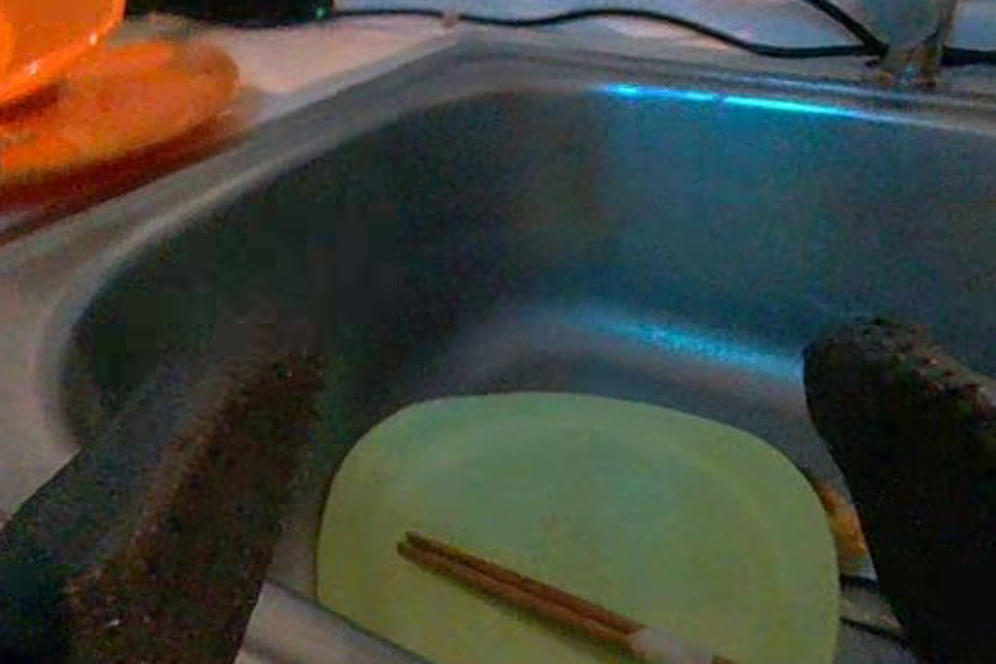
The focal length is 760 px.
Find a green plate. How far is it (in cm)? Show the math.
Pixel: (594, 538)
Endpoints: (328, 498), (838, 629)
Size in pixels = sqrt((838 - 328)^2 + (629 - 498)^2) = 527 px
True size ≈ 22.7 cm
Depth = focal length * true size / size in pixels = 760 * 22.7 / 527 = 32.7 cm
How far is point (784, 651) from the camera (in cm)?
29.0
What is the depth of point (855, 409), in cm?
9.1
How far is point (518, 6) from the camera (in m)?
0.520
